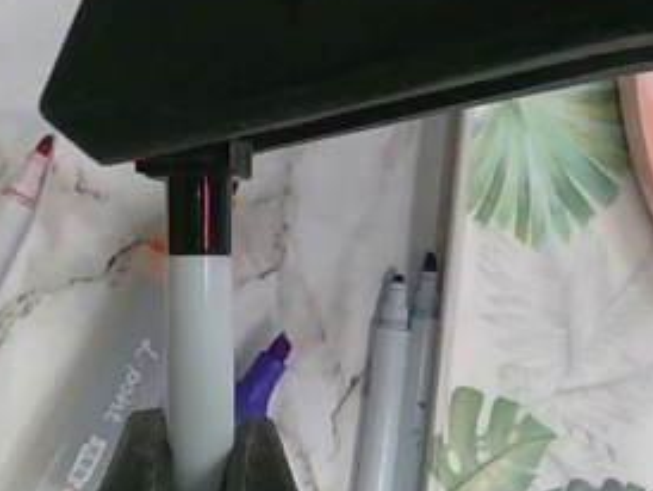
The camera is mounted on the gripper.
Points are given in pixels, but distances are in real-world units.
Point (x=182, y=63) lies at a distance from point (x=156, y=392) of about 12.7 centimeters.
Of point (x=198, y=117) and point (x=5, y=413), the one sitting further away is point (x=5, y=413).
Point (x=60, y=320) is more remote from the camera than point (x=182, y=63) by 11.6 centimeters.
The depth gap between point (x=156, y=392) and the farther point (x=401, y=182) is 3.5 centimeters.
